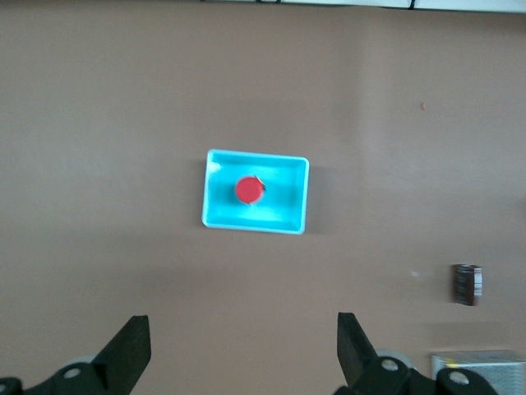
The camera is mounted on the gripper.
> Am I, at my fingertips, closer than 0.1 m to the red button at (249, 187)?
No
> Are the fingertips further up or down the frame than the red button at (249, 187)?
Down
